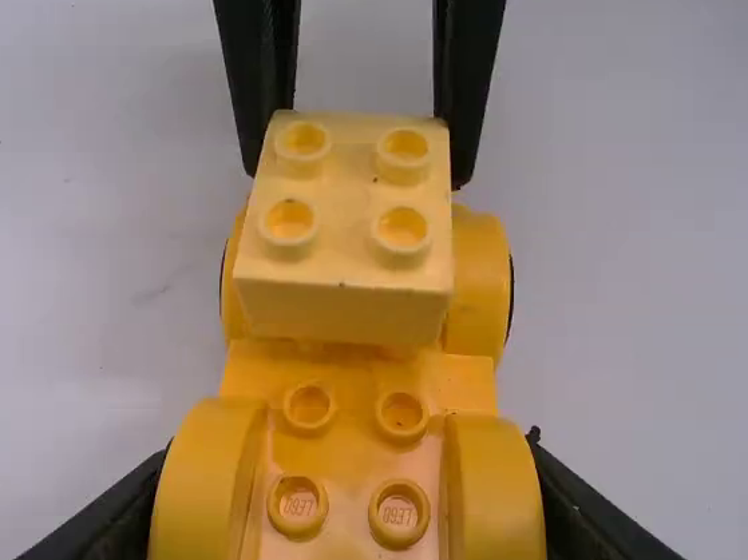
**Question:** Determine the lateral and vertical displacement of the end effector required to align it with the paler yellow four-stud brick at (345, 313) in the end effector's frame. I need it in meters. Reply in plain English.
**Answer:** Move 0.000 metres to the left and 0.032 metres up.

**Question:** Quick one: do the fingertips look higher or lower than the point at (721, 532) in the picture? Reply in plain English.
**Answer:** The fingertips are higher in the picture.

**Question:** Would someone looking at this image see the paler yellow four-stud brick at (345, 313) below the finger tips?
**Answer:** No.

